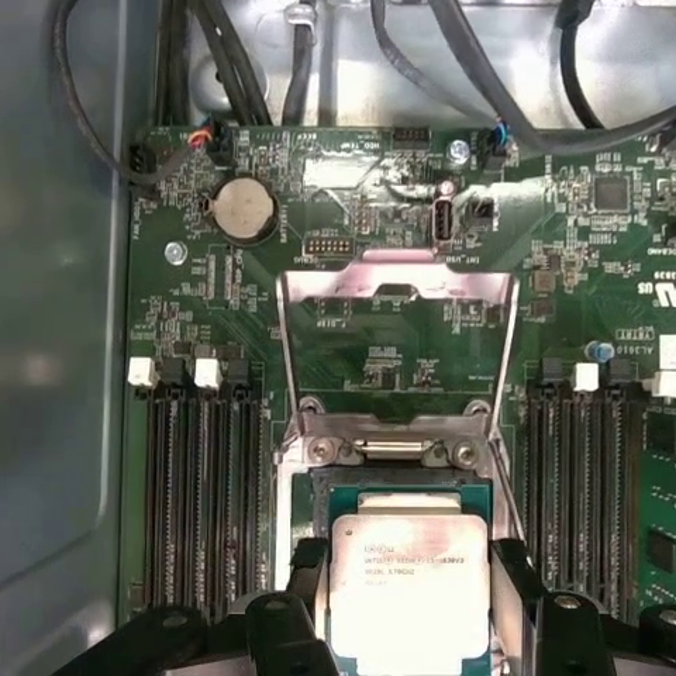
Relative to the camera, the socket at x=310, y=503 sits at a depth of eighteen centimetres.
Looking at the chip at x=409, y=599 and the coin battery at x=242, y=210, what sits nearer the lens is the chip.
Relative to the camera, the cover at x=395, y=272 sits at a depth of fourteen centimetres.
